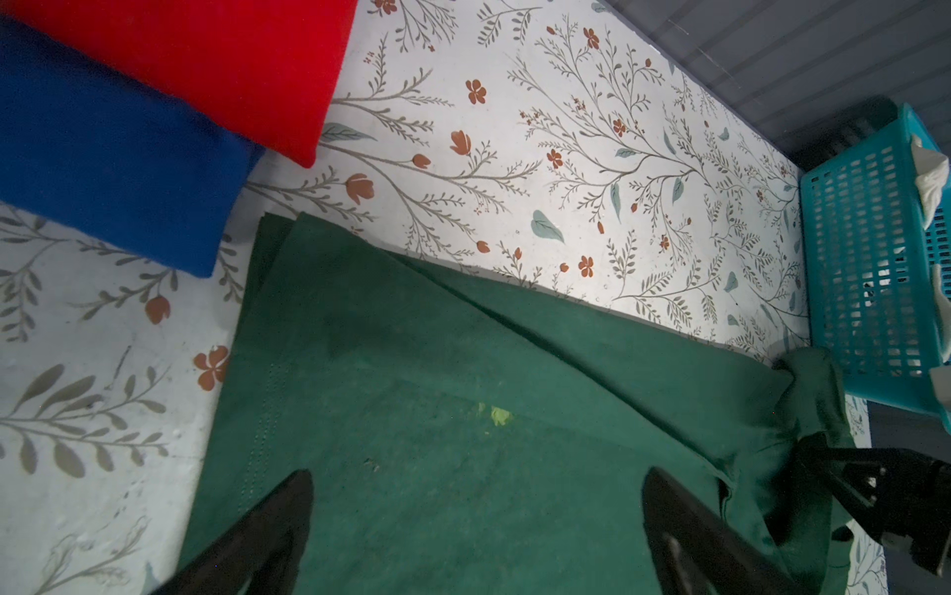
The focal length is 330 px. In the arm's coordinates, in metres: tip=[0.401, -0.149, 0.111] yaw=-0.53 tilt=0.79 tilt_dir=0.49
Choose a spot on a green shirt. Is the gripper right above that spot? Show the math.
Green shirt: pixel (412, 385)
Spot straight below the gripper: (389, 433)
Error right in the picture ~ 0.011 m
Error up in the picture ~ 0.023 m
Picture right, in the arm's axes = (cos(yaw), sin(yaw)) = (cos(-0.53), sin(-0.53)) = (0.863, -0.506)
Picture up, in the arm's axes = (-sin(yaw), cos(yaw)) = (0.506, 0.863)
Move = error right * picture right + error up * picture up = 0.011 * (0.863, -0.506) + 0.023 * (0.506, 0.863) = (0.021, 0.014) m
Goal = tip + move = (0.401, -0.149) + (0.021, 0.014) = (0.422, -0.135) m
Distance to move = sqrt(0.021**2 + 0.014**2) = 0.025 m
Lined up (within 0.02 m)? 0.025 >= 0.02, so no
